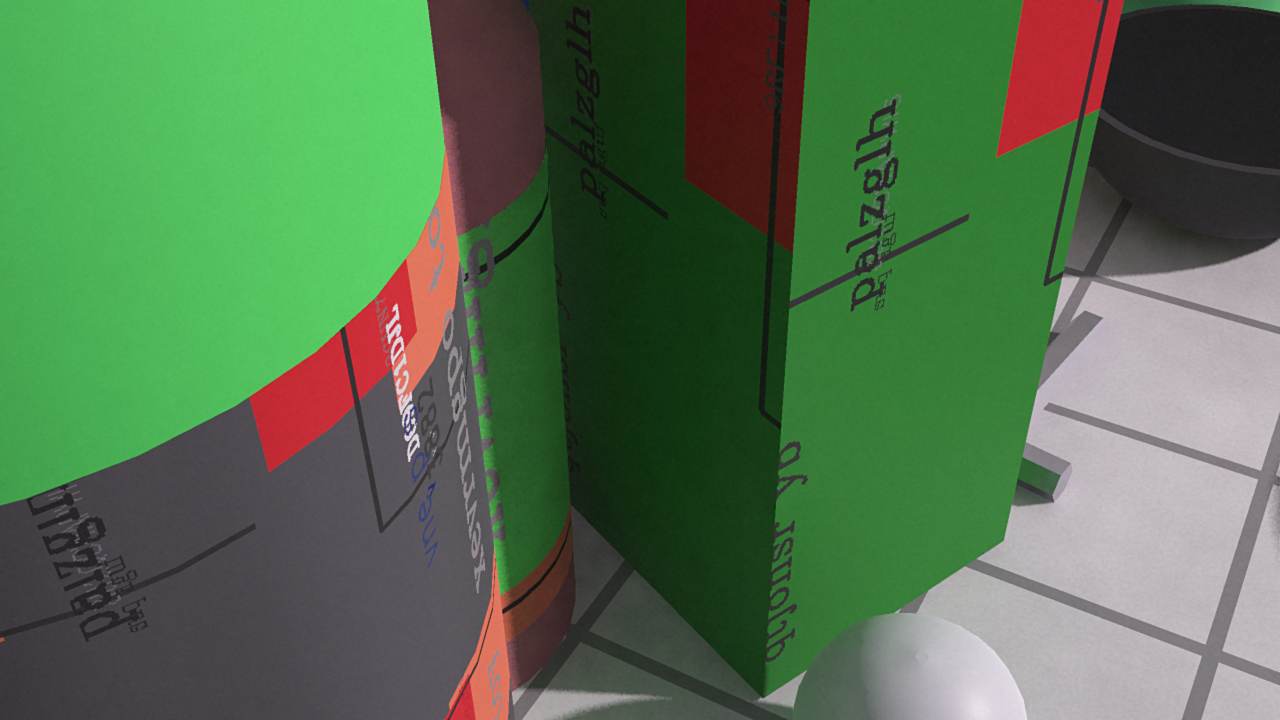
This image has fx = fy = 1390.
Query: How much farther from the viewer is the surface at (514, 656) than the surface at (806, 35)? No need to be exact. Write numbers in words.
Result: nine centimetres
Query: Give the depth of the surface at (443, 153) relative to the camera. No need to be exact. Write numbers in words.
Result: thirteen centimetres
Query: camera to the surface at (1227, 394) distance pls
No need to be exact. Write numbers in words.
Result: thirty-three centimetres
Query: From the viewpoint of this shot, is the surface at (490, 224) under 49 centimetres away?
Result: yep
